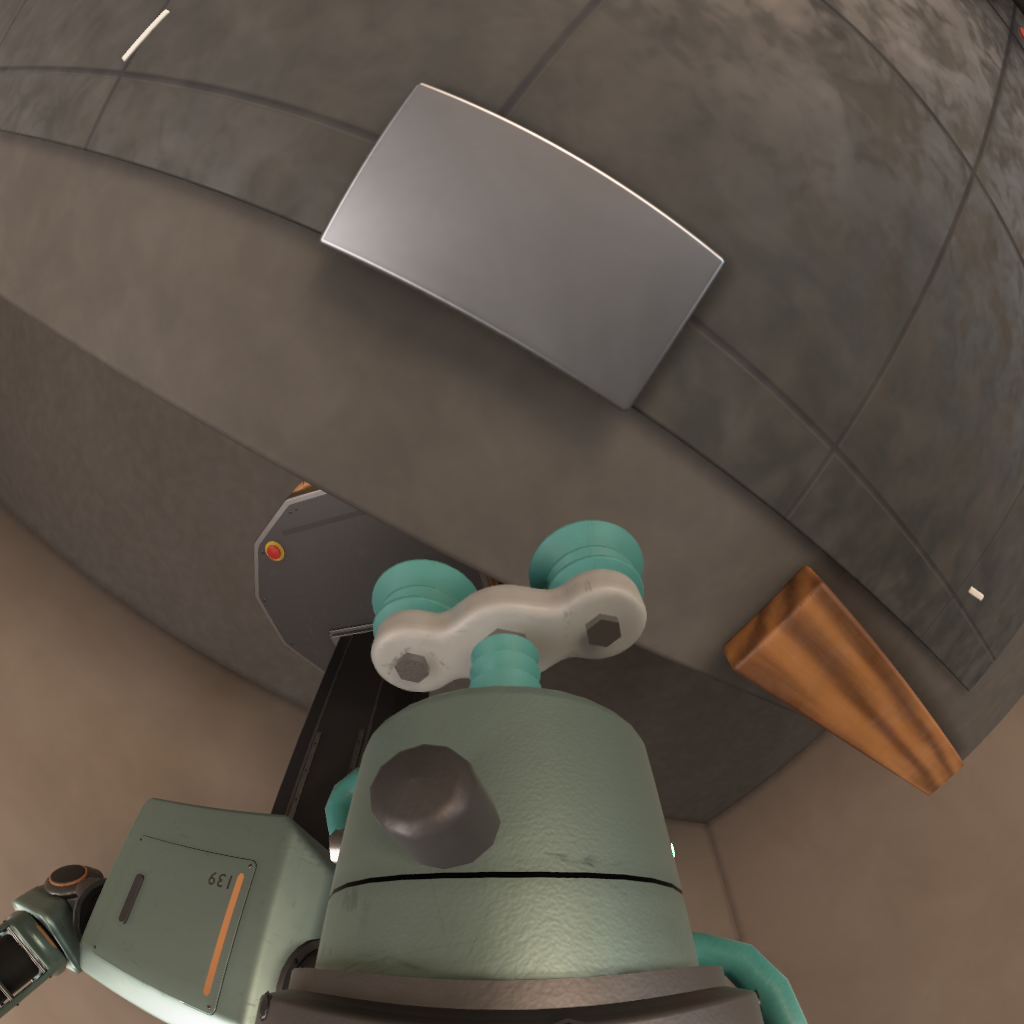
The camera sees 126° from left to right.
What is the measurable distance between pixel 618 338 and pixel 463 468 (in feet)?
0.40

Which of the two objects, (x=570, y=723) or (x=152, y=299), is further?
(x=152, y=299)

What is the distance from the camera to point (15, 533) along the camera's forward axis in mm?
1086

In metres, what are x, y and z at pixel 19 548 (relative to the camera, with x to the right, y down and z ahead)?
(-1.900, 0.141, 1.066)

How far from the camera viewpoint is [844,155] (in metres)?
0.19

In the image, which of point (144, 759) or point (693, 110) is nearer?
point (693, 110)

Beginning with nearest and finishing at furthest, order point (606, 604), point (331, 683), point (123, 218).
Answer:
point (606, 604), point (123, 218), point (331, 683)

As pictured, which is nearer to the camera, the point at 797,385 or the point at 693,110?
the point at 693,110

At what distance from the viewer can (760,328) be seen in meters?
0.24

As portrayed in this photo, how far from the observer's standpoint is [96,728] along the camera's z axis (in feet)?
2.92

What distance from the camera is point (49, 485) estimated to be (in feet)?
3.56

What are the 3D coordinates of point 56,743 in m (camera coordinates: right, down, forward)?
(-1.311, 0.666, 0.753)

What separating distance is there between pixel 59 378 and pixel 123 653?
93.8 centimetres

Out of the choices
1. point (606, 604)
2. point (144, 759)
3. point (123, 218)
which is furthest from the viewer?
point (144, 759)

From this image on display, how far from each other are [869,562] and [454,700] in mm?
405

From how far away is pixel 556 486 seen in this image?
11.47 inches

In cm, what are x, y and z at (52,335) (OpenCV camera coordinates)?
(-145.0, -55.7, 87.6)

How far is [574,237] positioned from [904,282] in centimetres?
25.0

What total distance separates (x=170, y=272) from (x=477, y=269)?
0.692 feet

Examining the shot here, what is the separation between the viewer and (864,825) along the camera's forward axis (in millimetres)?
1197

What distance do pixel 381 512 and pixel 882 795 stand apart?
215.8cm

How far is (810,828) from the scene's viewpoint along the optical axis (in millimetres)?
1415

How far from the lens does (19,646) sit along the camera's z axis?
2.788 feet
